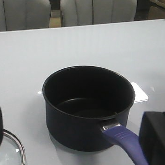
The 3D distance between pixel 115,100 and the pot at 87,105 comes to 68 millimetres.
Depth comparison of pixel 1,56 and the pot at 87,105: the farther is pixel 1,56.
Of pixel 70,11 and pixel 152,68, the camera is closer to pixel 152,68.
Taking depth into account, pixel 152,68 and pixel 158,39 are 235 millimetres apart.
